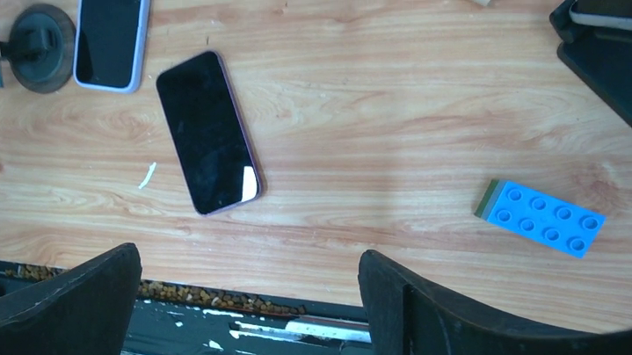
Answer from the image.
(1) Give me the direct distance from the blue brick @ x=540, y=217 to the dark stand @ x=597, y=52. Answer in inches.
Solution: 4.8 in
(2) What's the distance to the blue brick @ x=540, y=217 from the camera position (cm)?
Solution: 25.7 cm
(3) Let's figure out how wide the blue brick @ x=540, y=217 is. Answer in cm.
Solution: 3.2 cm
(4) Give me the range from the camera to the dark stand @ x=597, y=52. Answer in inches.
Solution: 10.3 in
